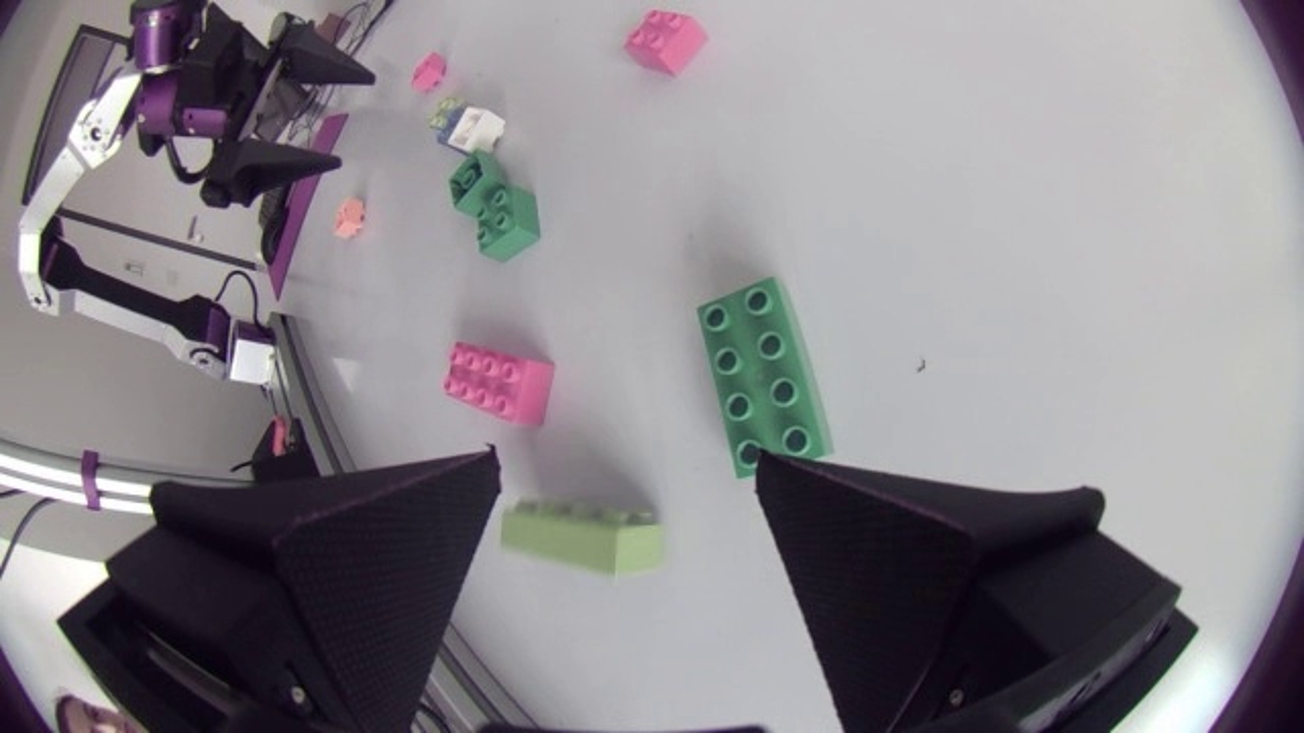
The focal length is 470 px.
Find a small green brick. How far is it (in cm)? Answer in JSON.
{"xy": [771, 410], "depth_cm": 14.4}
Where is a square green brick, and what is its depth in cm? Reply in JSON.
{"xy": [510, 214], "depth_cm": 23.7}
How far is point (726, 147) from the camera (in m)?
0.192
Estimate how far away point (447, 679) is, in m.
0.198
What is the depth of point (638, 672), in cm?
17.0
